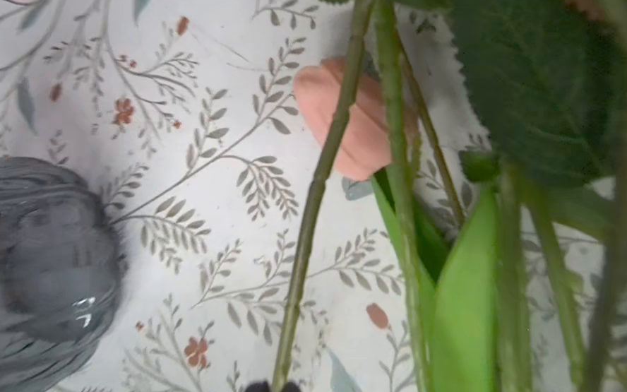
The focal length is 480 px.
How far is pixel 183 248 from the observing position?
0.221 meters

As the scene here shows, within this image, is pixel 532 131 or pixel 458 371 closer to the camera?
pixel 532 131

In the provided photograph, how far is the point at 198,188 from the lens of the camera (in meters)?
0.217

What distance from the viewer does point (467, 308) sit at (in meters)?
0.156

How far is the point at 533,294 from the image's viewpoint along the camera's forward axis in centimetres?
17.7

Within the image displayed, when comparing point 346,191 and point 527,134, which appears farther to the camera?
point 346,191

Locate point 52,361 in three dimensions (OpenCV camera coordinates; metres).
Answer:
(-0.111, 0.064, 0.201)

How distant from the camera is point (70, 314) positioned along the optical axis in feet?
0.651

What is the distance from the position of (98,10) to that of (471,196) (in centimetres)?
20.0

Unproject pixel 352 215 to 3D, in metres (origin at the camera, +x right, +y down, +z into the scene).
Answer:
(0.015, 0.006, 0.196)

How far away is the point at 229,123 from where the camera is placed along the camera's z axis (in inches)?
8.32

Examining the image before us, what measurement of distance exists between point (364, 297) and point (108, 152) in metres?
0.142

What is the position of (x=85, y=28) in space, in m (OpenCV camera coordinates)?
(-0.122, -0.084, 0.236)

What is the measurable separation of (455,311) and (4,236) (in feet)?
0.536

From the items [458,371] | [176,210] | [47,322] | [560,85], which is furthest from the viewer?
[176,210]

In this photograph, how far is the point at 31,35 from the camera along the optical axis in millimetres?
247

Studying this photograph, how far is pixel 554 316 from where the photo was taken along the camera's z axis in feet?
0.576

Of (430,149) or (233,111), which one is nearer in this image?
(430,149)

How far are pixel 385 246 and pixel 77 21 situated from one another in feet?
0.630

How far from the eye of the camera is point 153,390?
0.228 meters

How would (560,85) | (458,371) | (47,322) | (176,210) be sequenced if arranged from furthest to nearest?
(176,210), (47,322), (458,371), (560,85)

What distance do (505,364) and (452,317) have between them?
0.020 meters

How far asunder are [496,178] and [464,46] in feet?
0.157
